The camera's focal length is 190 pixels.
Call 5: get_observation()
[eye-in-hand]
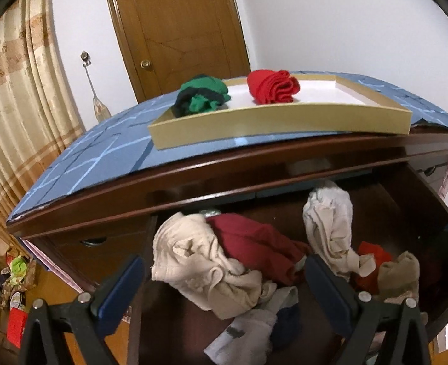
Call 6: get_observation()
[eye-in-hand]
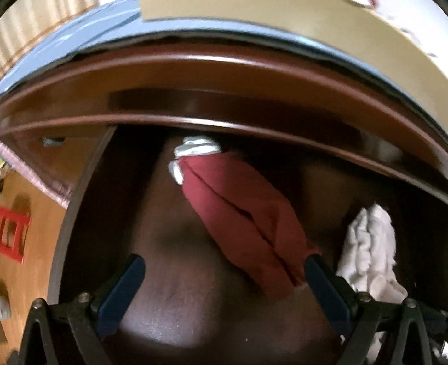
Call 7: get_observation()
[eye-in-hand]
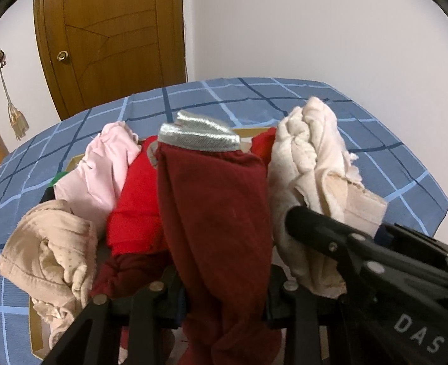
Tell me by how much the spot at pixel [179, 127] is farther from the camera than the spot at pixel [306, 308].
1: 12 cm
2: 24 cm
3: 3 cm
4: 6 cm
3
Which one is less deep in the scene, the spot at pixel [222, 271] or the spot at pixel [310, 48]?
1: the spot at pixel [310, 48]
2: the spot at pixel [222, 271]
2
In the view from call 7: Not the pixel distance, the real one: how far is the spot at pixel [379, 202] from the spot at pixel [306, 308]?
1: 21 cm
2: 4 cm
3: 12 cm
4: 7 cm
4
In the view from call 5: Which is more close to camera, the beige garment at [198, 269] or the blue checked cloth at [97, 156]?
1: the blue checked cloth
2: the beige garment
2
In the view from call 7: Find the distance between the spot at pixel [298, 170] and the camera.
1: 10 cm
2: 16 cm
1
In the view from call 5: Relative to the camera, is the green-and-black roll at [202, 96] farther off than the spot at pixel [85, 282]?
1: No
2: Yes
1
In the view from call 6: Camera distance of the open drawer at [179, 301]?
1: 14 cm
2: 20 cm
1
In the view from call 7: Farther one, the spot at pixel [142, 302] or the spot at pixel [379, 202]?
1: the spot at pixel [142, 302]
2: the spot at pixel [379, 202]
2
